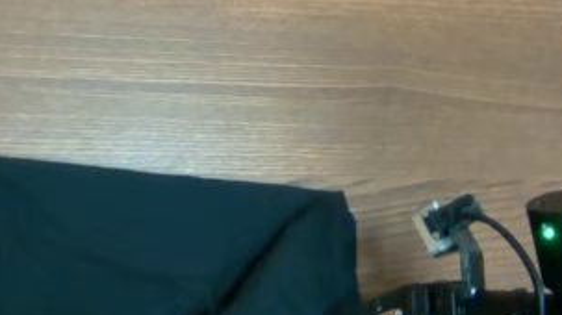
Pixel [284, 115] — depth?
0.606 m.
How far is pixel [284, 115] from pixel [501, 262]?
0.279 m.
Could you work out the distance between pixel [104, 76] and pixel [178, 226]?
0.153 m.
Could you check which is nearer to the camera, pixel [104, 76] or pixel [501, 262]?
Pixel [104, 76].
Range to pixel [368, 245]?
0.608 m.
Could you figure out which of pixel [353, 123] and pixel [312, 299] is farther away?
Pixel [353, 123].
what is distance of pixel [178, 226] to the camera
0.526 m.
